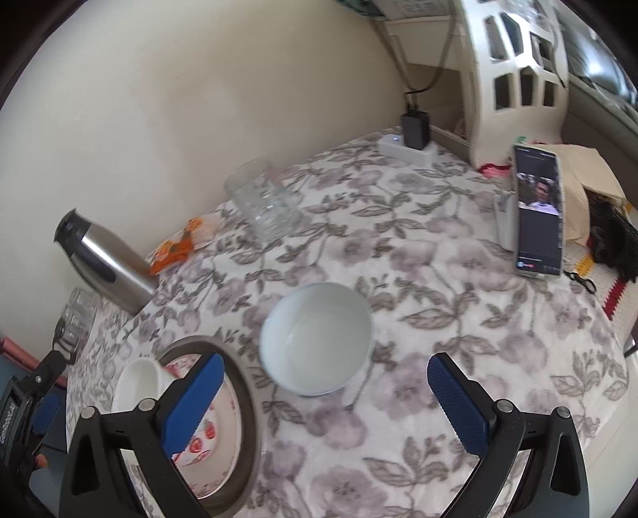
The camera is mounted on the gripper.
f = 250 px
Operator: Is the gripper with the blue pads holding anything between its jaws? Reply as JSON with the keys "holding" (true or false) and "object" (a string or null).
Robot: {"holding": false, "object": null}
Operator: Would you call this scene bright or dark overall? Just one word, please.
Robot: Bright
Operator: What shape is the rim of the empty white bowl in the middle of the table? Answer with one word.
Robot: Round
Operator: More than 6.7 inches between the camera and the tablecloth at [459, 311]? Write 1 for yes and 0 for no.
Robot: 1
Operator: depth from camera for the white bowl at [317, 343]
Tell me briefly.
Robot: I'd estimate 10.0 inches.
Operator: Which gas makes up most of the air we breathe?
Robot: Nitrogen, at about 78%
